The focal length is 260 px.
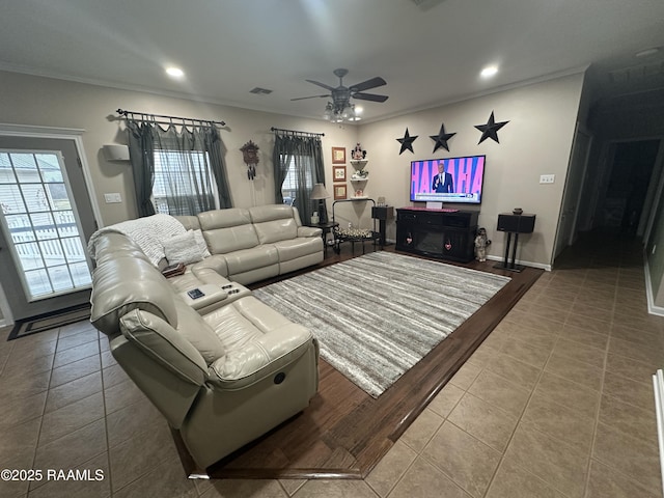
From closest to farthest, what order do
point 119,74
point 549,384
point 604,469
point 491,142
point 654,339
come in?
point 604,469, point 549,384, point 654,339, point 119,74, point 491,142

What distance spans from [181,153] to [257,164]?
3.84 feet

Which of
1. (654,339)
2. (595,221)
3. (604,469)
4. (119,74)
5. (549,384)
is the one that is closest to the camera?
(604,469)

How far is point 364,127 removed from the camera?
5.60 metres

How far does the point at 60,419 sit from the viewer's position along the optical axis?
164 cm

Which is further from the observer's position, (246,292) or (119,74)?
(119,74)

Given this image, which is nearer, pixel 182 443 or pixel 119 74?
pixel 182 443

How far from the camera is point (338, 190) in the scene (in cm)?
564

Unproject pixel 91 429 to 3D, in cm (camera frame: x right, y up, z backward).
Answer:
(-147, -110, -157)

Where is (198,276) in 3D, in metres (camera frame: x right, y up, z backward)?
(-1.41, -0.29, -2.71)

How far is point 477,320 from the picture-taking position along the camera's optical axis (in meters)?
2.53

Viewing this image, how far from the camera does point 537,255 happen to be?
3.82 metres

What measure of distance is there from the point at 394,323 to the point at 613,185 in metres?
7.65

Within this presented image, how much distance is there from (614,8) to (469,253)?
9.64 ft

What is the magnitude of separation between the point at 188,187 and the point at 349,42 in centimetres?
283

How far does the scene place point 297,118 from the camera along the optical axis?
4746 millimetres

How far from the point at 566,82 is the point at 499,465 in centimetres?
422

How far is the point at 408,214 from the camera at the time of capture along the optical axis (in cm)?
475

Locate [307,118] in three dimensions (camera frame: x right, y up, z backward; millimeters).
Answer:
(-466, 2487, -4883)

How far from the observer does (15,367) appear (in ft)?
6.89

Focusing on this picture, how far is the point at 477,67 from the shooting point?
300 cm

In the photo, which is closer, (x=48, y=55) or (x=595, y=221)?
(x=48, y=55)

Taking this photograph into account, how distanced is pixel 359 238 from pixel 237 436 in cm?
383
